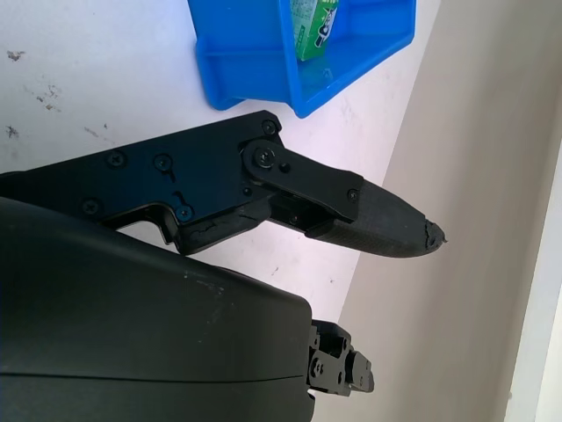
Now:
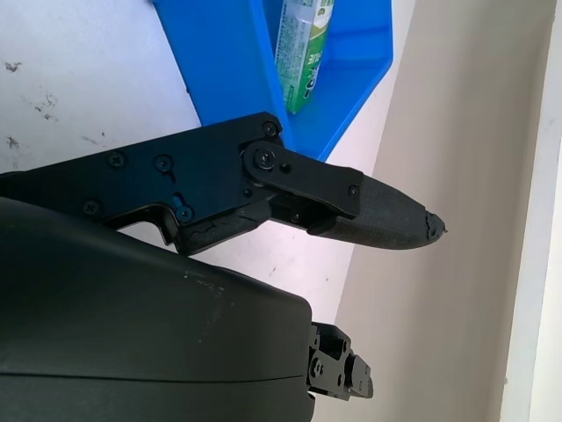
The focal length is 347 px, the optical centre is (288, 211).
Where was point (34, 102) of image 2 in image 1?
[36, 92]
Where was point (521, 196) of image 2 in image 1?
[538, 207]
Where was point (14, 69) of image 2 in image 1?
[16, 57]
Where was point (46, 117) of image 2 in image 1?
[48, 107]
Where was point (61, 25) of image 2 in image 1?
[66, 15]
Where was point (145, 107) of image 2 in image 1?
[150, 101]
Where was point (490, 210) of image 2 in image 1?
[504, 220]
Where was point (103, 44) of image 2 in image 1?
[109, 35]
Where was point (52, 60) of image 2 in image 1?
[56, 50]
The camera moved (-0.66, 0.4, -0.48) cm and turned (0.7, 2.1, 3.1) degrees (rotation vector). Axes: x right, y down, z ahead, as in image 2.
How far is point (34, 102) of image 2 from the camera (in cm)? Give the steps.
Match in image 1: (36, 92)
Lens distortion: small
Corrected for the turn = (36, 92) rotated by (-0.7, -2.1, -3.1) degrees = (11, 108)
Disparity in x = 11 - 34 = -23 px
Pixels from centre = 11 - 288 = -277 px
Depth = (focal length × move right - pixels from centre × move ahead) / disparity = (347 × (-0.66) - (-277) × (-0.48)) / (-23) = (-229.02 - 132.96) / (-23) = -361.98 / (-23) = 15.7 cm
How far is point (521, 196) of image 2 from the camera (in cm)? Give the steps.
Match in image 1: (538, 207)
Lens distortion: small
Corrected for the turn = (538, 207) rotated by (-0.7, -2.1, -3.1) degrees = (519, 198)
Disparity in x = 519 - 521 = -2 px, too small to triangulate
Depth by eye ≈ 43.8 cm
